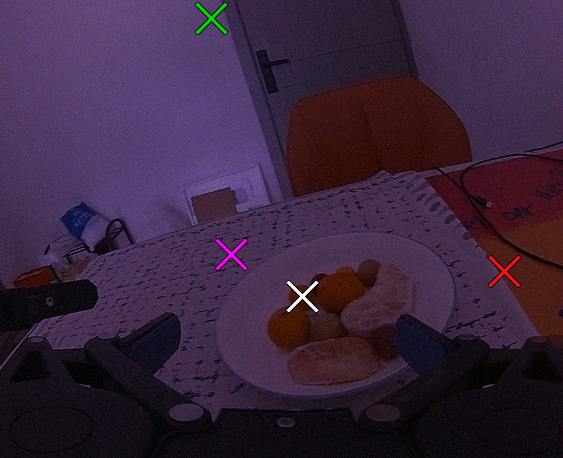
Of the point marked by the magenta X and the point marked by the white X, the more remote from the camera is the point marked by the magenta X.
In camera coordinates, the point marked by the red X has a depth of 28.4 cm.
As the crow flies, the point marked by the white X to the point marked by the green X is 167.9 cm.
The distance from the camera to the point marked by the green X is 146.8 cm.
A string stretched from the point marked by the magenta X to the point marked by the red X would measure 35.5 cm.
